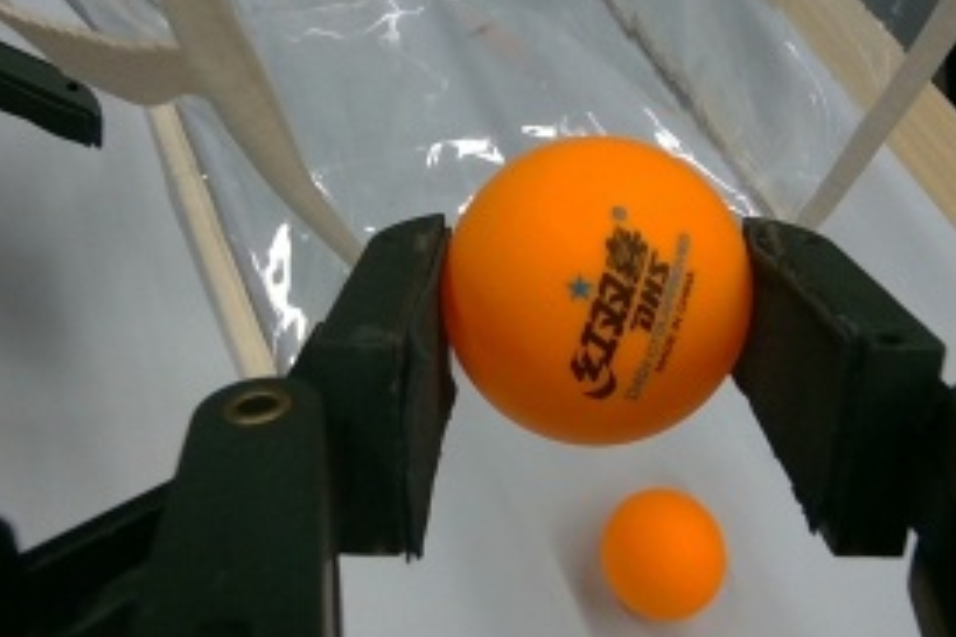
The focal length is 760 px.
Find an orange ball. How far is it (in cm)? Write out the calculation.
Location: (663, 554)
Edge pixels: (600, 554), (723, 554)
Size in the image = 723 - 600 = 123 px
Real size ~ 3.8 cm
Distance from the camera = focal length * real size / size in the image = 760 * 3.8 / 123 = 23.5 cm
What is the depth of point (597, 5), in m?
0.421
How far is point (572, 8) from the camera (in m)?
0.415
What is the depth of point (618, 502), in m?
0.270
